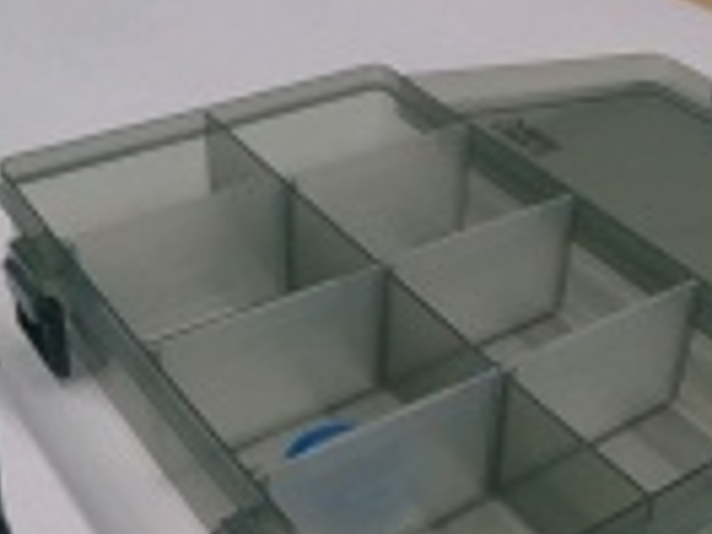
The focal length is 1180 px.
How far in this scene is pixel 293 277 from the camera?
344 millimetres

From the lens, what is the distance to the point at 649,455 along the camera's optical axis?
297 millimetres

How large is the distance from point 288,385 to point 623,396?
8.5 cm

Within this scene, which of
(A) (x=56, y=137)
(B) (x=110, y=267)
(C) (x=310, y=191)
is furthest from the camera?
(A) (x=56, y=137)

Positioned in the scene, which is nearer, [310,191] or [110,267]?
[110,267]

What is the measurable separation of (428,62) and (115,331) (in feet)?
0.829

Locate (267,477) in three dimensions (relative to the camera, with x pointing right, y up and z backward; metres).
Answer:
(-0.017, -0.042, -0.235)

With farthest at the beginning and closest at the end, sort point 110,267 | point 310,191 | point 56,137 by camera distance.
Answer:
1. point 56,137
2. point 310,191
3. point 110,267

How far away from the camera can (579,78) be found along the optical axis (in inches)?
17.72

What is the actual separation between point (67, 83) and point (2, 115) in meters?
0.033

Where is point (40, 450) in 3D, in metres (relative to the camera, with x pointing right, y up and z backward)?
(-0.078, -0.046, -0.301)

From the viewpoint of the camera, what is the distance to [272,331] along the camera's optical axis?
0.934 feet

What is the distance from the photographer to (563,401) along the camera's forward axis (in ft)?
0.925

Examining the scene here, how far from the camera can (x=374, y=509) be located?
26.0 centimetres

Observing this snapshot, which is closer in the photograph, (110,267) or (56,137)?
(110,267)

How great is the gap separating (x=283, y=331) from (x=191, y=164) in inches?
3.81

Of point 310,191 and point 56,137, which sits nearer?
point 310,191

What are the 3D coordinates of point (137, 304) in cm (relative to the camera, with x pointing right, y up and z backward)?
(-5.8, -1.0, -32.2)

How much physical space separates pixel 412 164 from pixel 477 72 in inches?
3.24

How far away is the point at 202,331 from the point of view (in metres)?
0.273

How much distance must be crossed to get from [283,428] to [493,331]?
6.9cm

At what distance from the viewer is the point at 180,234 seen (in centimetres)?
31.8

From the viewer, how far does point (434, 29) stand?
0.521 metres
